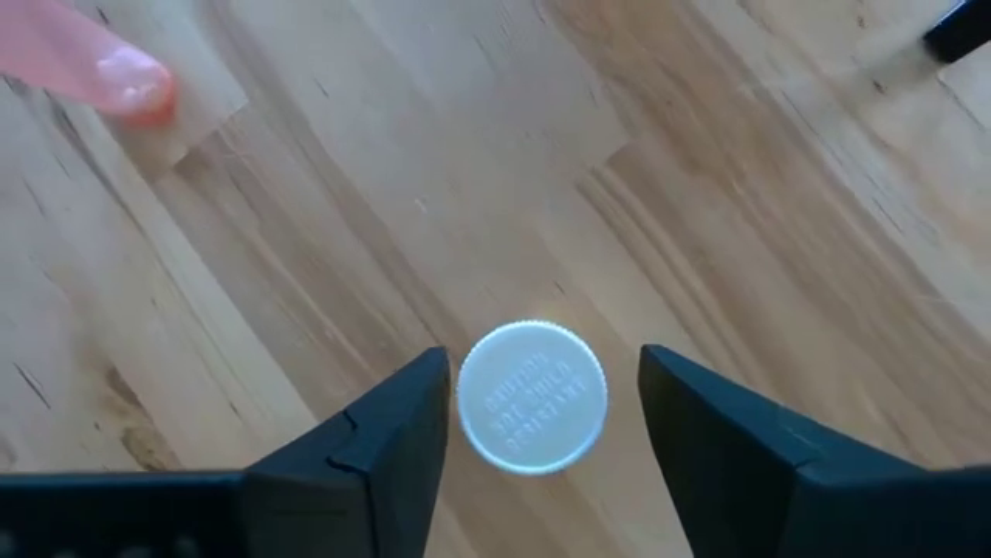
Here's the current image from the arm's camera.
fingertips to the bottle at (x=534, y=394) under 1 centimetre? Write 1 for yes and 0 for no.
0
